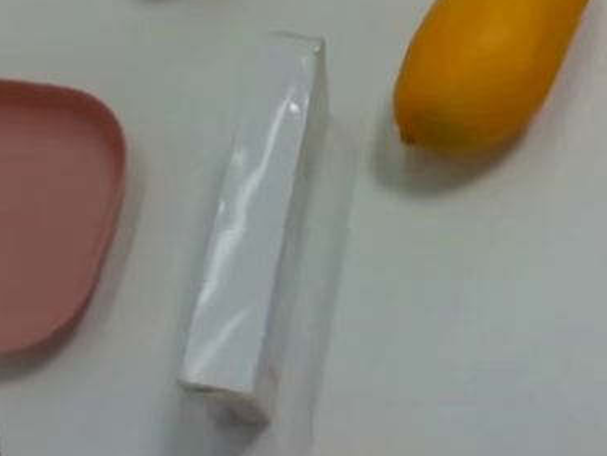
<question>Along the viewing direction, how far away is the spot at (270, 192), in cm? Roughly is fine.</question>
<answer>39 centimetres</answer>
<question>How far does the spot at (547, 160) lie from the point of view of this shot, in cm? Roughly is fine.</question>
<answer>45 centimetres</answer>
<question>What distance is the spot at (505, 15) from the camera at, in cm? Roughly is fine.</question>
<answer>41 centimetres</answer>
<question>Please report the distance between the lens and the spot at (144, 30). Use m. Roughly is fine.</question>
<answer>0.51 metres</answer>
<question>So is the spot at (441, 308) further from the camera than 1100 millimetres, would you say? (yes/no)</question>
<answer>no</answer>
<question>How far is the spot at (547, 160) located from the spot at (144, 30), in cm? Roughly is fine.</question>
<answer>22 centimetres</answer>
